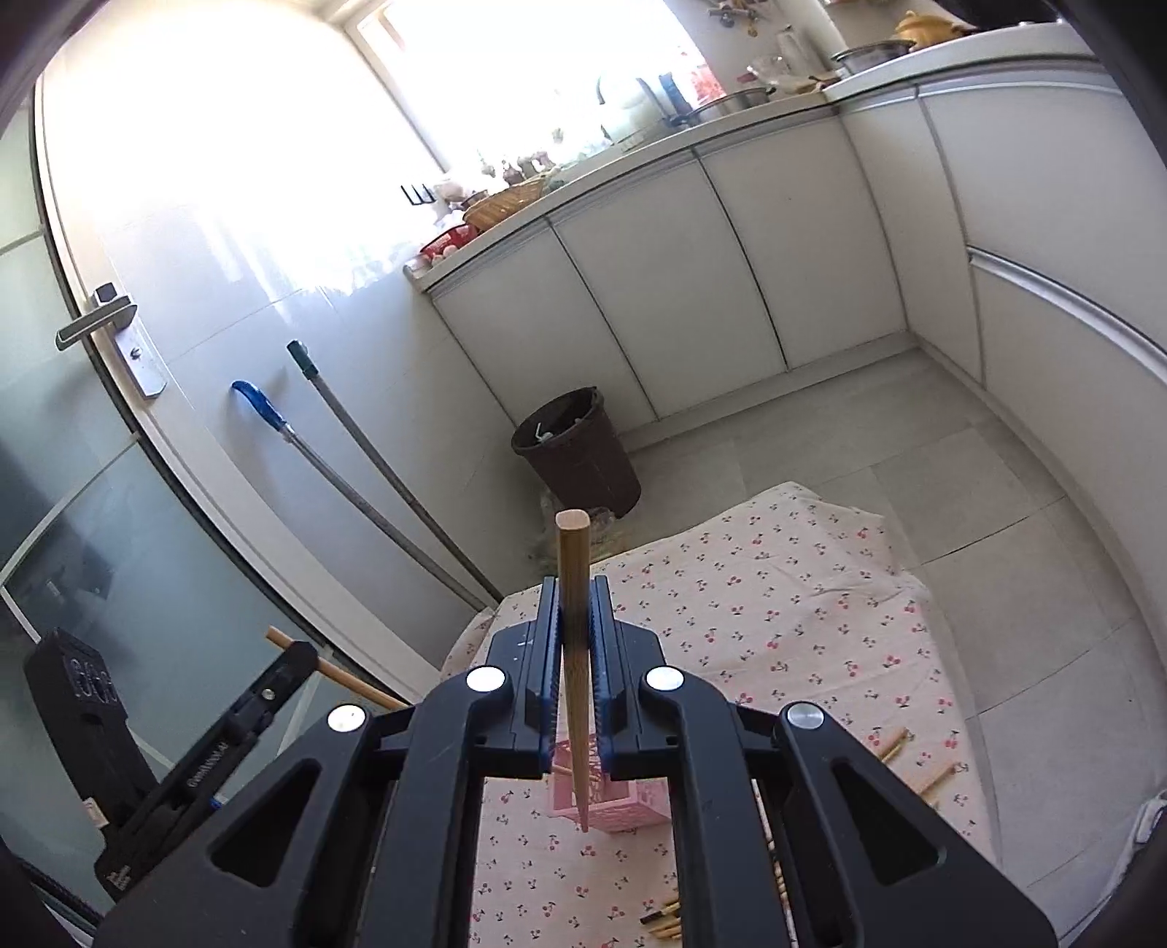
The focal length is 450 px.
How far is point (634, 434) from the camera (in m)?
1.324
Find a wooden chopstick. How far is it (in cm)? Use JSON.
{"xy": [277, 636], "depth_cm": 14.9}
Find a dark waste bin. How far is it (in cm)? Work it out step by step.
Location: (585, 465)
Edge pixels: (540, 477), (620, 443)
Size in pixels = sqrt((620 - 540)^2 + (477 - 443)^2) = 87 px
Real size: about 21.5 cm
Distance from the camera = focal length * real size / size in pixels = 450 * 21.5 / 87 = 111.2 cm
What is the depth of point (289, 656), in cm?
17.6
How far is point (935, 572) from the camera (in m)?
0.573
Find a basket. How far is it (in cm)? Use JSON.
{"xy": [500, 206], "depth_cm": 105.2}
